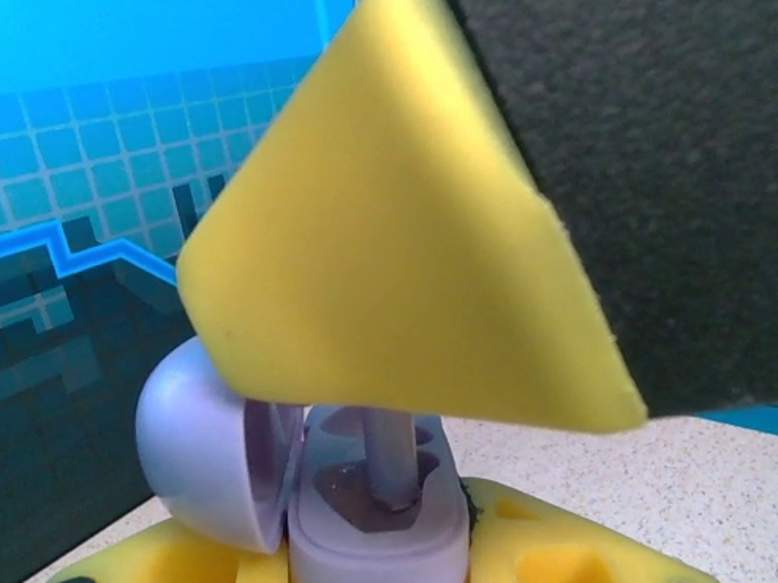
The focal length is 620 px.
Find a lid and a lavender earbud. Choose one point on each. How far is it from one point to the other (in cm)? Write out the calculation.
Lid: pixel (190, 441), depth ≈ 5.9 cm
Lavender earbud: pixel (389, 465), depth ≈ 6.8 cm
Gap in the image plane ≈ 2.0 cm
Depth gap = 6.8 − 5.9 = 0.9 cm
Distance = √(gap in the image plane² + depth gap²) = √(2.0² + 0.9²) = 2.2 cm
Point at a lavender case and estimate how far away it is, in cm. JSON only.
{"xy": [369, 567], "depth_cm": 5.8}
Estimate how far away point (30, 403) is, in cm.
53.3
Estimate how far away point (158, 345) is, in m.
0.621
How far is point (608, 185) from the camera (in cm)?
3.6
